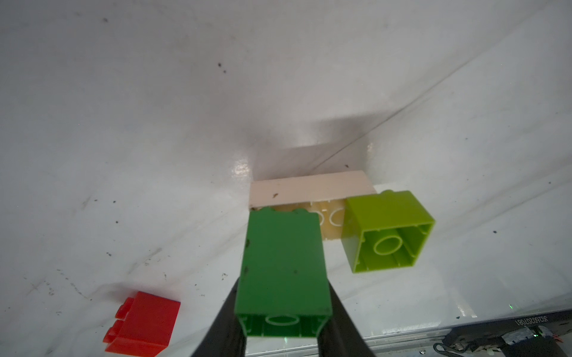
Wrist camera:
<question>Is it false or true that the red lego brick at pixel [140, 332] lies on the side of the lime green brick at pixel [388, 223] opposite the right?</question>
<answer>true</answer>
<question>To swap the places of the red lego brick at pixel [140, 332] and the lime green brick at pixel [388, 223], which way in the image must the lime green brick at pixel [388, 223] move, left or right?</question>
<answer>left</answer>
